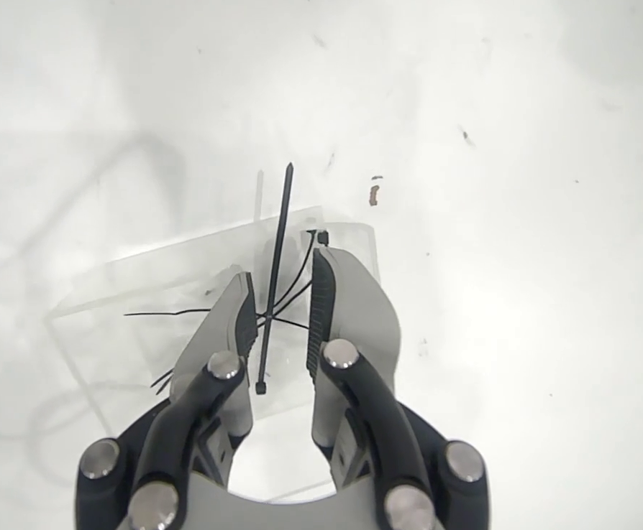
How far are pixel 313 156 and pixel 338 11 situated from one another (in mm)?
46

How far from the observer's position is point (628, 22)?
14.8 cm

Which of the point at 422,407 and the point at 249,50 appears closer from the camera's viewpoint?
the point at 249,50

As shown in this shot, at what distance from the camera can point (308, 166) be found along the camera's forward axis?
0.414 ft

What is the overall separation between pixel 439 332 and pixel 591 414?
14.4cm

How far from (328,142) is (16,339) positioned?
139mm

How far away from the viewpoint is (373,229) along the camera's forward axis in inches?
5.58

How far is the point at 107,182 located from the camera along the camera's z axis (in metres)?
0.107

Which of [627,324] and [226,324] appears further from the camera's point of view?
[627,324]

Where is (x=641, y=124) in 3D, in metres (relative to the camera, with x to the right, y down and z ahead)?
(0.145, -0.064, 0.166)

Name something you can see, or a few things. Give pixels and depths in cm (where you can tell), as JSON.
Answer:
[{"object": "clear plastic holder", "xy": [152, 287]}, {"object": "tabletop", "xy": [464, 134], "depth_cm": 14.1}, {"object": "black zip tie", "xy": [283, 215]}]

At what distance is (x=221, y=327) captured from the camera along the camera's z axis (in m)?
0.096

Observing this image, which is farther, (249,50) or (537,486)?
(537,486)

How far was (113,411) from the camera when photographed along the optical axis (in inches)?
5.19

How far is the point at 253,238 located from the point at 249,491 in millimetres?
134

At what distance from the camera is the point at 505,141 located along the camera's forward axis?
0.482 ft

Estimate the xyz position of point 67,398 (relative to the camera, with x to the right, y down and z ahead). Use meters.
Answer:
(-0.103, 0.055, 0.124)

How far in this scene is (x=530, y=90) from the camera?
14.4 centimetres
